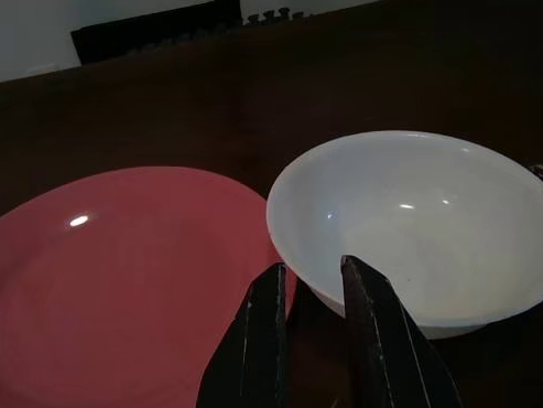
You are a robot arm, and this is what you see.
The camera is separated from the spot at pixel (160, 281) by 25 cm.
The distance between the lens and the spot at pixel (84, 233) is 29 cm.
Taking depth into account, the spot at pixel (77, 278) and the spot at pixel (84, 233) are 4 cm apart.
